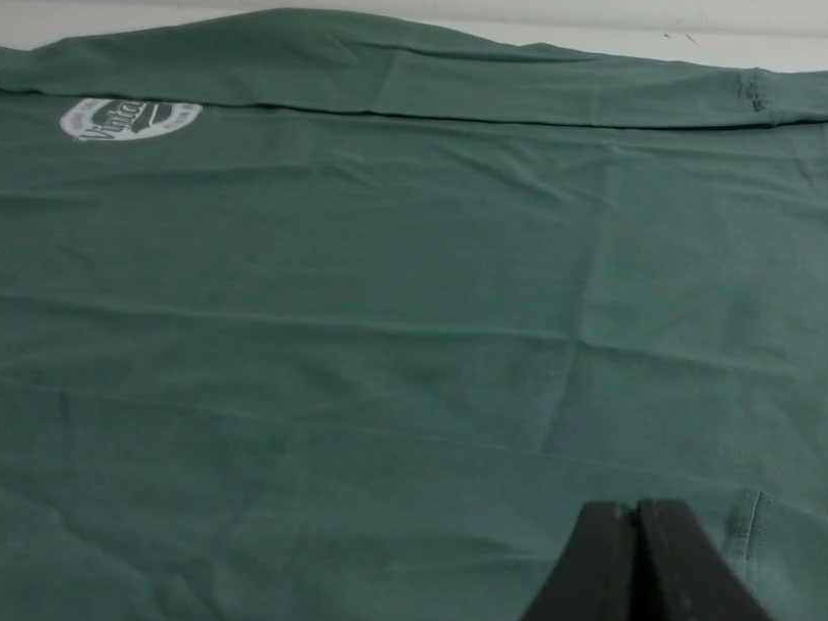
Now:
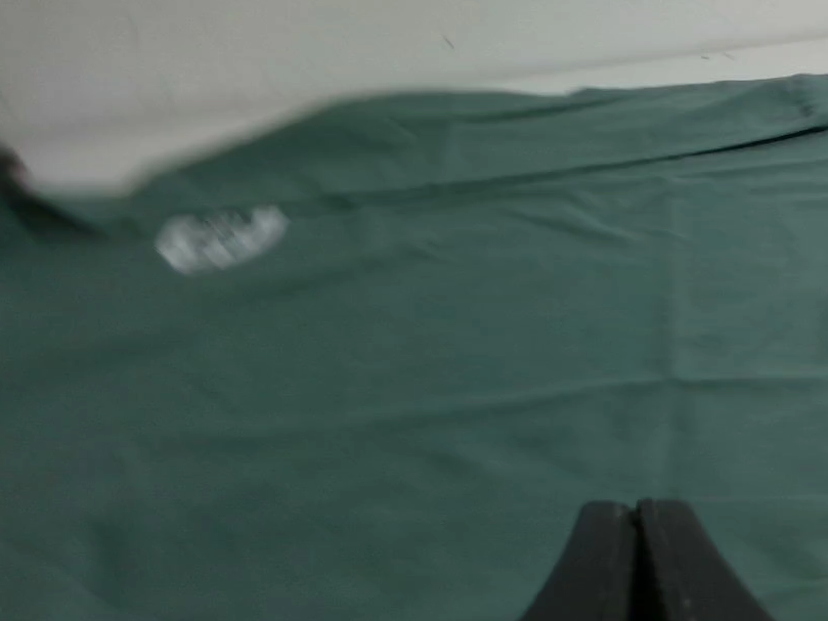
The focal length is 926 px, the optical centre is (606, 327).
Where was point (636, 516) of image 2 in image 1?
on the gripper
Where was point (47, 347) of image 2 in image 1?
out of view
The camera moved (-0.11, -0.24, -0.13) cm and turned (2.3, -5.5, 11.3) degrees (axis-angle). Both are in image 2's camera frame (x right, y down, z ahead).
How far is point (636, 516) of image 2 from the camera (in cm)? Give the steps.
Same point in image 1: it moves with the camera, so can't triangulate
Depth by eye: about 11.0 cm
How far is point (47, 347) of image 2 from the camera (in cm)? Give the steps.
Same point in image 1: out of view, so can't triangulate
Depth by eye: about 43.4 cm
